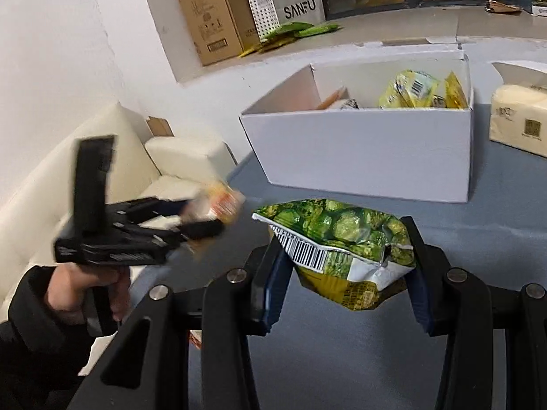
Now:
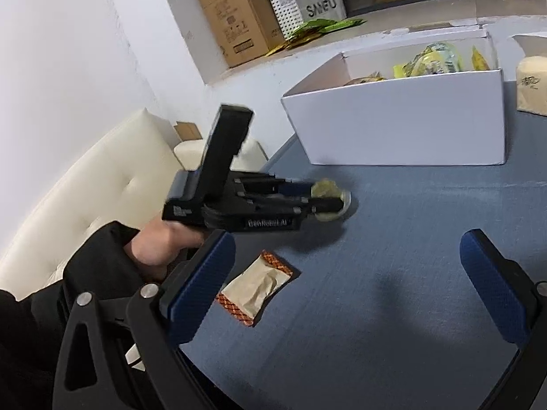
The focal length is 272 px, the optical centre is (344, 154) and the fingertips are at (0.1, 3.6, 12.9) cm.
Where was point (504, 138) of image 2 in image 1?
[468, 177]
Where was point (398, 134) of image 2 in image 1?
[358, 164]
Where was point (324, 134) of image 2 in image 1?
[283, 157]
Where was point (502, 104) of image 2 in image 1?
[469, 142]
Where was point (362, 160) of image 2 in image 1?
[322, 185]
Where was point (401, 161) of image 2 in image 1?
[360, 190]
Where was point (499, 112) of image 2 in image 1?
[465, 151]
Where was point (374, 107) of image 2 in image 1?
[336, 135]
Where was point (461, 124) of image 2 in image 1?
[423, 161]
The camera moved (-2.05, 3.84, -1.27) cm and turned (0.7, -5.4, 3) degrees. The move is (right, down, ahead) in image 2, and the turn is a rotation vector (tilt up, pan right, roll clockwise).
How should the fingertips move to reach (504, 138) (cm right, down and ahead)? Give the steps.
Same point in image 1: (468, 177)
Lens distortion: too large to triangulate
Estimated depth ≈ 26.3 cm
Right of the camera ≈ 17.7 cm
Down from the camera ≈ -1.8 cm
From the fingertips = (right, down, depth) - fingertips = (17.7, -1.8, 26.3) - (0.1, 3.6, 12.9) = (17.6, -5.4, 13.4) cm
If I closed now, would that point be between the fingertips? no
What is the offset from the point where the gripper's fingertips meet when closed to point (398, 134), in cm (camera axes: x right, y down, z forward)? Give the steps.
Same point in image 1: (358, 164)
Lens distortion: small
Without the rotation = (358, 164) rotated by (-0.7, 5.4, -3) degrees = (385, 166)
Disparity in y = 166 - 134 = 32 px
Pixels from centre = 166 - 154 = 12 px
Depth = (focal length · move down - pixels from centre · move ahead) / disparity = (272 · 3.84 - 12 · (-1.27)) / 32 = (1044.48 - (-15.24)) / 32 = 1059.72 / 32 = 33.1 cm
Right of the camera ≈ 6.7 cm
Down from the camera ≈ -2.6 cm
From the fingertips = (right, down, depth) - fingertips = (6.7, -2.6, 33.1) - (0.1, 3.6, 12.9) = (6.6, -6.2, 20.2) cm
If I closed now, would that point be between the fingertips? no
